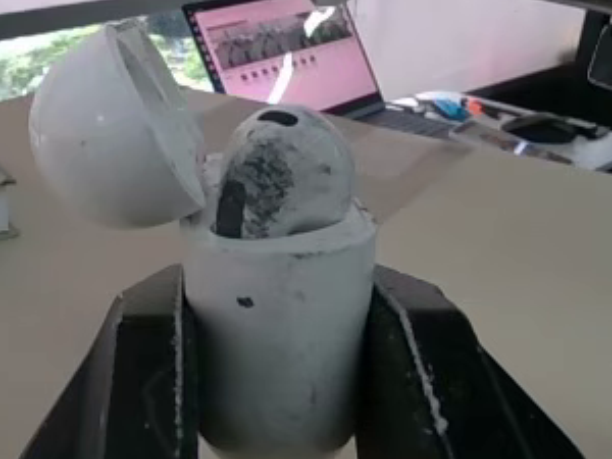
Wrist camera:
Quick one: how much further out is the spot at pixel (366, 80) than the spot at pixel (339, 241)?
1154 mm more distance.

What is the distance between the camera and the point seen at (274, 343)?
About 78 mm.

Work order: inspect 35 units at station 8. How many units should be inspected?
The work order says to inspect 35 units.

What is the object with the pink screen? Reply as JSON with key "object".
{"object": "laptop"}

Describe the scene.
A dark gripper holds a scuffed white case with its rounded lid open and a white earbud sitting inside. Behind it is a beige tabletop with an open laptop showing a pinkish screen. Assorted items lie to the right of the laptop, and greenery shows through a window at the upper left.

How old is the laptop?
Can't tell from the photo.

